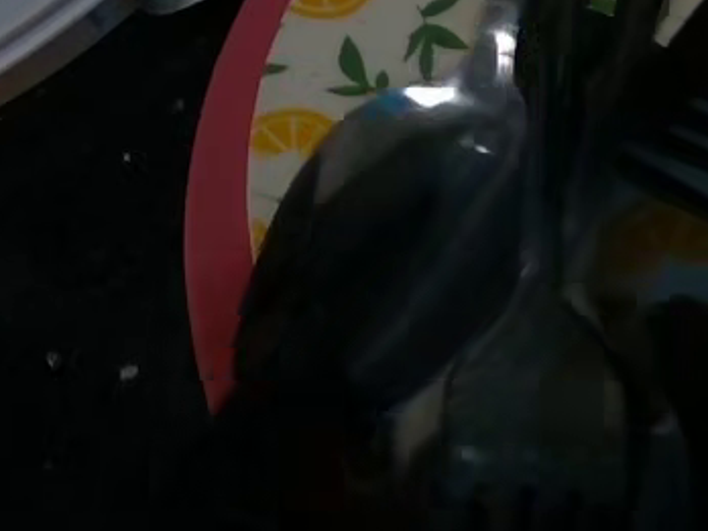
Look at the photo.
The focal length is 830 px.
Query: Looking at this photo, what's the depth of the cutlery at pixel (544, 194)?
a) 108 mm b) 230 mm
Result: a
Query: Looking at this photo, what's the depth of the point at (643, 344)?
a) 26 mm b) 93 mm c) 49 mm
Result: b
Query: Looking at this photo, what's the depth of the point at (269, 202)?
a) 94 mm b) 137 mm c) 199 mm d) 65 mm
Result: b
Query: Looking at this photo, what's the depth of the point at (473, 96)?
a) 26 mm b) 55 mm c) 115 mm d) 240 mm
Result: c
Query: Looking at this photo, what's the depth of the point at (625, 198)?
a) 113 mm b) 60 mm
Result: a
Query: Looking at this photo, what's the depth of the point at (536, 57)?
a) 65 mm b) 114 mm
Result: b
